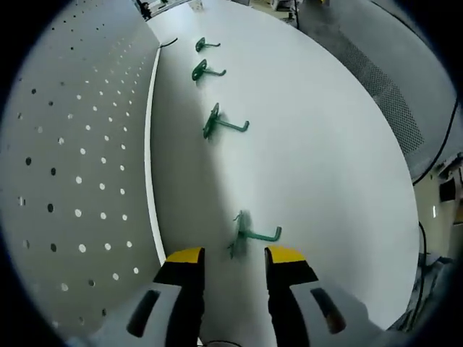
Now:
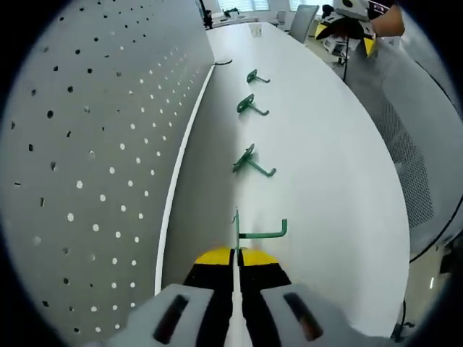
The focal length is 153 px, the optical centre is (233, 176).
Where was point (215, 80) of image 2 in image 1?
[165, 60]
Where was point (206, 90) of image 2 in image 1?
[157, 71]
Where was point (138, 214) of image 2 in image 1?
[121, 216]
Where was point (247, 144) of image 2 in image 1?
[211, 106]
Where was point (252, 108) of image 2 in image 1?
[208, 73]
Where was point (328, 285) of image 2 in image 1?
[341, 229]
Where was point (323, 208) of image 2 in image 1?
[310, 149]
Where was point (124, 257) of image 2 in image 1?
[123, 268]
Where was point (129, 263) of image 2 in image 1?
[131, 271]
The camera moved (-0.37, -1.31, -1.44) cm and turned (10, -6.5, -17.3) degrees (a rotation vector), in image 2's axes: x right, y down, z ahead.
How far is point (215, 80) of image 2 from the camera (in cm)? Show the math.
Match in image 1: (165, 60)
Lens distortion: too large to triangulate
Estimated depth ~ 32.9 cm
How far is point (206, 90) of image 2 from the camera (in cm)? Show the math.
Match in image 1: (157, 71)
Lens distortion: too large to triangulate
Estimated depth ~ 31.2 cm
